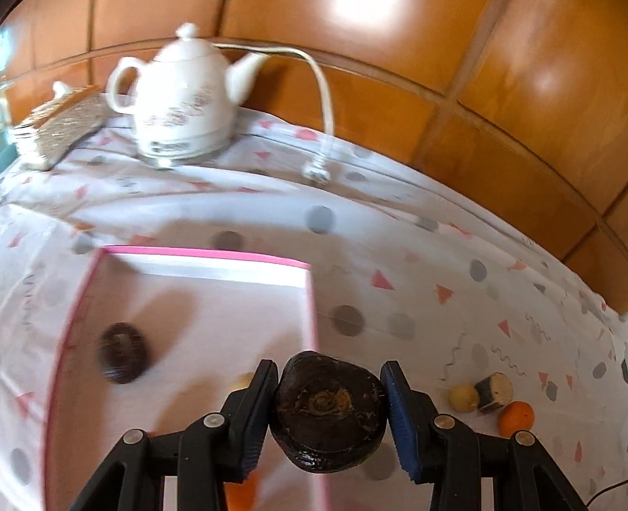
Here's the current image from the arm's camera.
Input: Work out how much farther the white teapot-shaped kettle at (x=184, y=102) lies from the camera than the dark brown round fruit at (x=330, y=413) does.
Output: Approx. 19.1 cm.
Input: Work out how much farther the mandarin at (x=516, y=419) lies from the camera than the surface at (x=336, y=411) does.
Output: Approx. 9.0 cm.
Input: Work out how much farther the pink-edged white tray at (x=206, y=255) lies from the camera than the orange fruit at (x=241, y=499) does.
Output: Approx. 11.1 cm.
Input: Work out how much farther the surface at (x=399, y=215) lies from the camera than the cork-like cylinder at (x=494, y=393) does.
Output: Approx. 13.1 cm.
